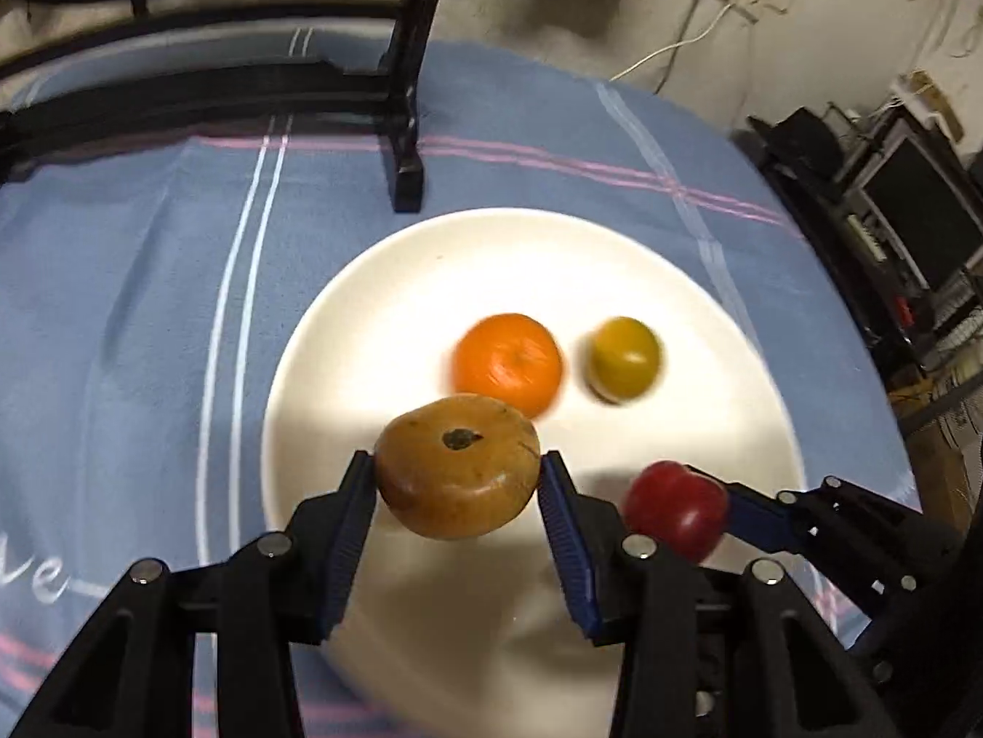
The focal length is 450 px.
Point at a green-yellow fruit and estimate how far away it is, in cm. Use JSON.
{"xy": [624, 358], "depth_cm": 18.5}
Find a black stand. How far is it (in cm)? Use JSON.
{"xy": [408, 102], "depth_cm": 23.7}
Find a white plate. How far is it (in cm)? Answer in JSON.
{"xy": [382, 291], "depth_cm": 18.7}
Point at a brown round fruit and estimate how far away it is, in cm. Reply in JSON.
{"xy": [456, 464], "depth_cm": 10.9}
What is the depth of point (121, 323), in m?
0.166
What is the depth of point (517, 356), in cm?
16.4
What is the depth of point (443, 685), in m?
0.119
